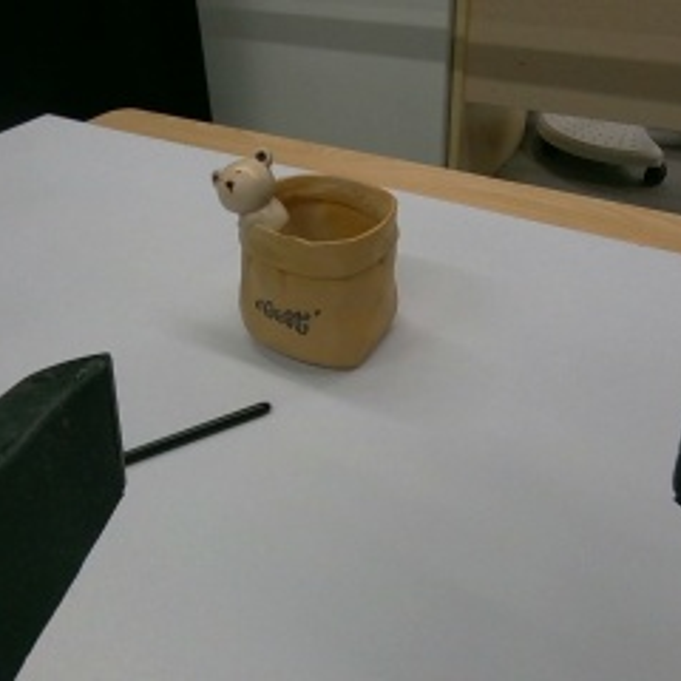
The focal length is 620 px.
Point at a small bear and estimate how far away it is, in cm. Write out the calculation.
Position in the image: (245, 183)
Edges: (240, 161), (259, 226)
Size in pixels = √((259 - 240)² + (226 - 161)²) = 68 px
Physical size ≈ 3.0 cm
Depth = focal length · physical size / size in pixels = 620 · 3.0 / 68 = 27.4 cm
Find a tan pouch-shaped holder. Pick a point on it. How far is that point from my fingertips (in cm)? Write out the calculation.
Where the fingertips would meet: pixel (390, 376), depth ≈ 11.2 cm
Tan pouch-shaped holder: pixel (316, 290), depth ≈ 28.9 cm
Ahead = object depth - fingertip depth = 28.9 - 11.2 = 17.7 cm
Right of the fingertips ≈ -2.1 cm
Down from the fingertips ≈ -3.0 cm
Total distance = √(ahead² + right² + down²) = √(17.7² + (-2.1)² + (-3.0)²) = 18.1 cm
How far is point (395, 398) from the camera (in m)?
0.30
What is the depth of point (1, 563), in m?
0.06
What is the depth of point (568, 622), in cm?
21.3
